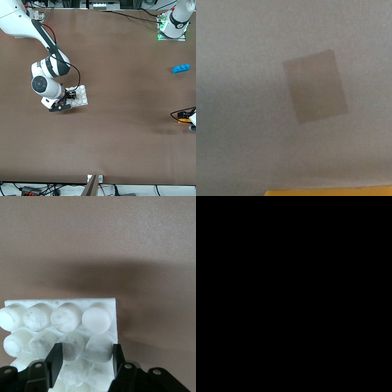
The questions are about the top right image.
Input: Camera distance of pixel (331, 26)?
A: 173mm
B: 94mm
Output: A
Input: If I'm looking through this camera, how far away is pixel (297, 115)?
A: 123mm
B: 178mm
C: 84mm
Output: B
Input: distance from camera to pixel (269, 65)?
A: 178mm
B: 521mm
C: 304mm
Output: A
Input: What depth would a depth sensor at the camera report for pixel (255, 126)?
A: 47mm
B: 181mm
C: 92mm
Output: B
